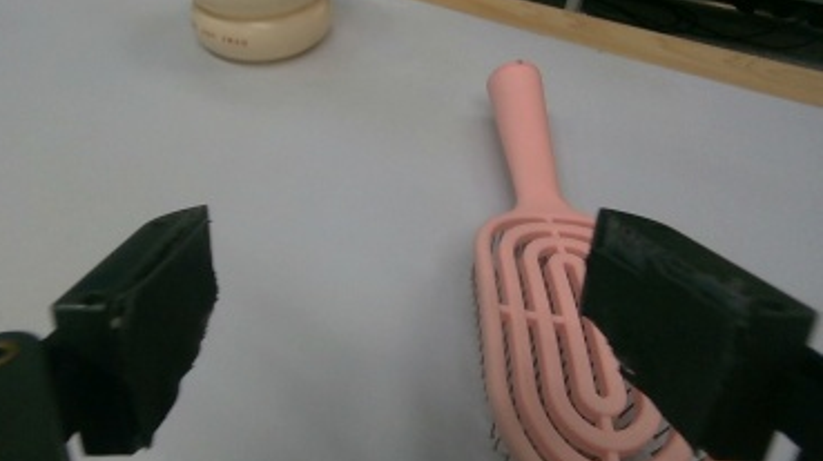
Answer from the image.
For a two-finger grasp, how wide is the pink handle? I need it in inches. -> 0.8 inches
If I'm looking through this camera, how far away is the pink slotted plastic hairbrush? I need it in inches. -> 5.6 inches
